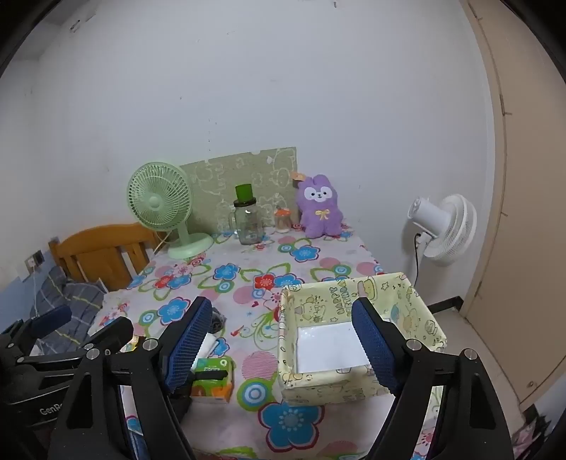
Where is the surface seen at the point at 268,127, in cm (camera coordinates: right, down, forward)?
(-4.3, -38.9, 66.7)

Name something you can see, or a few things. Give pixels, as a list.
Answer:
- empty yellow box (354, 340)

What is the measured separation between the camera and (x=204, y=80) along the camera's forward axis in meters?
0.575

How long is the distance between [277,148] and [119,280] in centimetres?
97.7

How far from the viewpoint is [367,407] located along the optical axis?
0.207m

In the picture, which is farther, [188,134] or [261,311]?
[188,134]

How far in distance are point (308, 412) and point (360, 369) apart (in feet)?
0.370

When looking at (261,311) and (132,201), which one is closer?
(261,311)

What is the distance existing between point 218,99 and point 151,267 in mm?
611

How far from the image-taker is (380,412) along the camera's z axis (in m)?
0.194

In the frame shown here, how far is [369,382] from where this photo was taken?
18.6 centimetres

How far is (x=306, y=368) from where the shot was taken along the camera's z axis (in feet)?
0.900

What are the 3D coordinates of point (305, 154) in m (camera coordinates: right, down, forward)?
(0.085, -0.305, 0.711)

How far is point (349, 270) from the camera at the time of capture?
500 mm

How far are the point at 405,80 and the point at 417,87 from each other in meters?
0.059

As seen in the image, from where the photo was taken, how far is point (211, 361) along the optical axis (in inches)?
11.14

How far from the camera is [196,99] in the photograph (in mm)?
606
